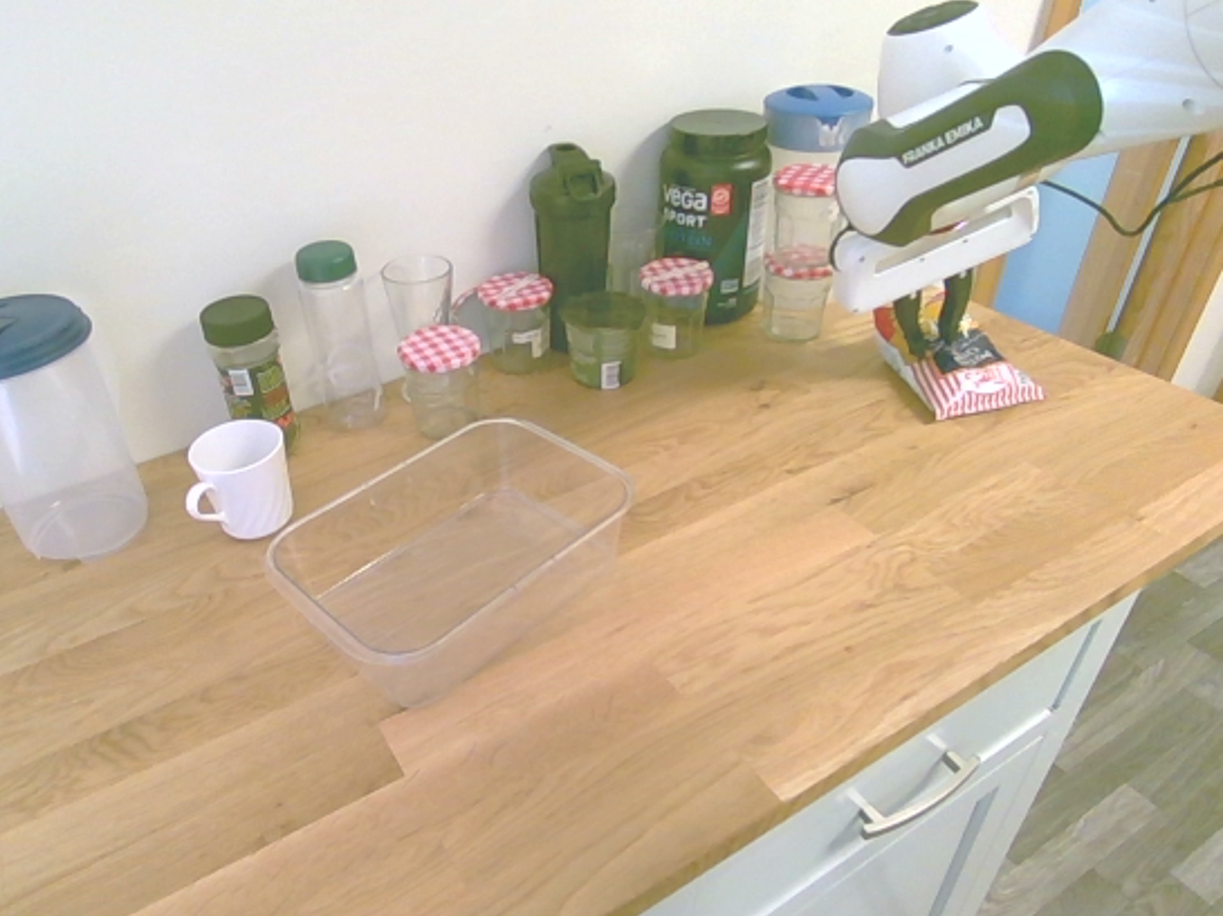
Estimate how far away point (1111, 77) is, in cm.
48.9
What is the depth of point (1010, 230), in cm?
84.8
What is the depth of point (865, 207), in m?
0.69
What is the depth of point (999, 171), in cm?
56.6
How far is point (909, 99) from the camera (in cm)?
73.5
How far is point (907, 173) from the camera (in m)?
0.64
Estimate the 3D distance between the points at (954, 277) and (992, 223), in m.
0.06
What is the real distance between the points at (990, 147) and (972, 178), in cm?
2.7
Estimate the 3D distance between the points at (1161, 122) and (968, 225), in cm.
35.8
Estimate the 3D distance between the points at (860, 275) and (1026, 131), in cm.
30.8
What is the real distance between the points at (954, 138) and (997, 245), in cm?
32.4
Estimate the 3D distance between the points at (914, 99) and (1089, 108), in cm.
25.4
